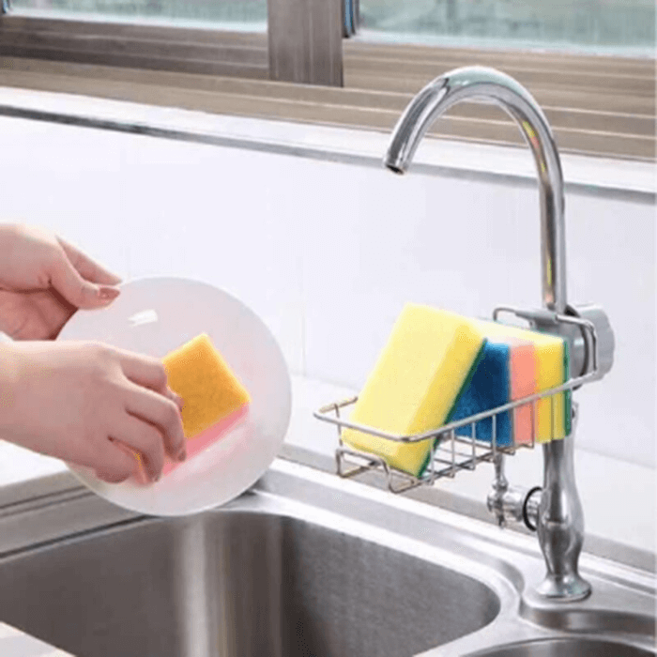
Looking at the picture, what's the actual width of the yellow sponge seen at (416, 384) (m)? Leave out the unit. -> 0.06
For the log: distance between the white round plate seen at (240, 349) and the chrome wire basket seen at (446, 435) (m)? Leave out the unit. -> 0.27
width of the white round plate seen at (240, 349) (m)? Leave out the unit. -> 0.18
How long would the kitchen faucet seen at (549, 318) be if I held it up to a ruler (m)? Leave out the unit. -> 0.38
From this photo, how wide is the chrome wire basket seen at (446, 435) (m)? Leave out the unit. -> 0.11
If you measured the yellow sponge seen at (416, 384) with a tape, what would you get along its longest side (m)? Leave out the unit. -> 0.11
